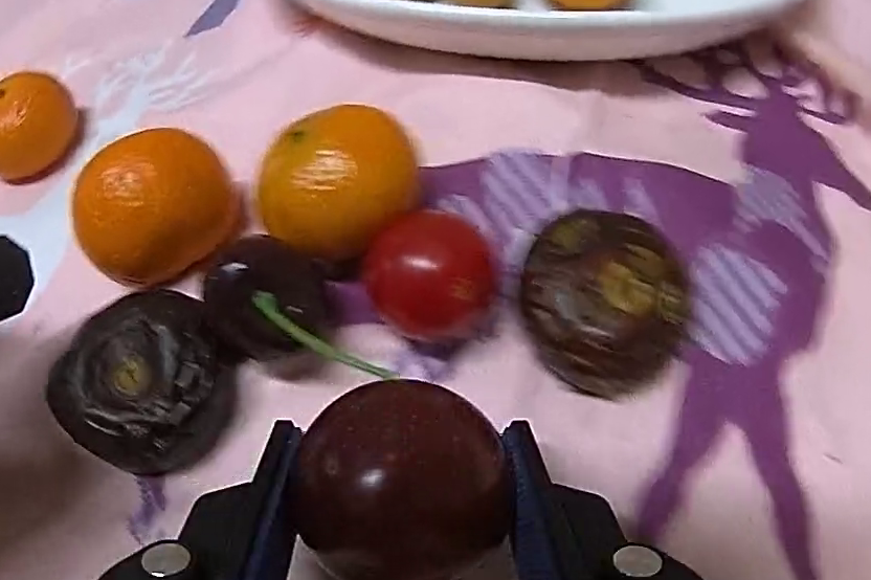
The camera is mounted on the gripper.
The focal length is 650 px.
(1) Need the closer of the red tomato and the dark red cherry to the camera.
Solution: the dark red cherry
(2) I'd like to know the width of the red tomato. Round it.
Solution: 3 centimetres
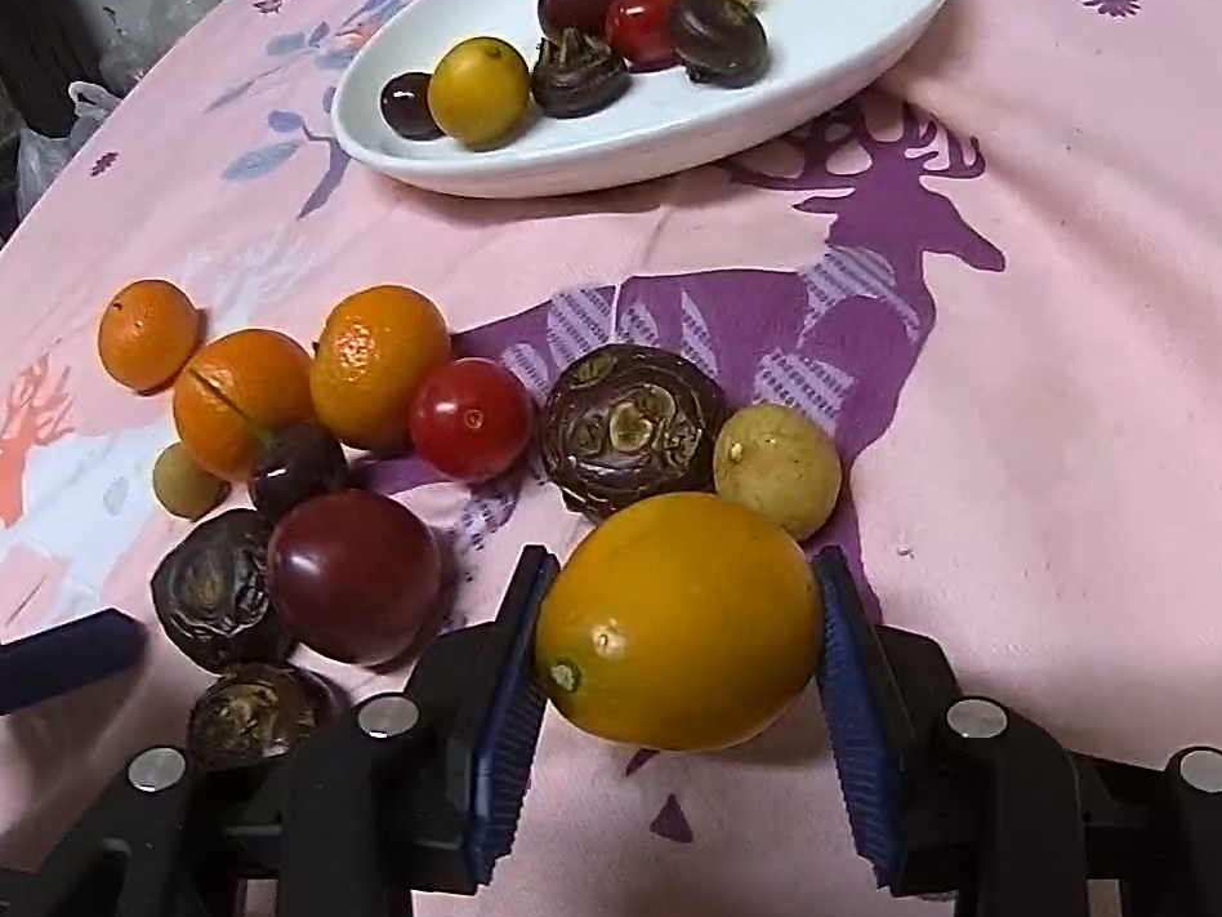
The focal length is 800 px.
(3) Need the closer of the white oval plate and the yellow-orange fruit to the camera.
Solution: the yellow-orange fruit
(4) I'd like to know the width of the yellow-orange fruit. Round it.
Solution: 4 centimetres
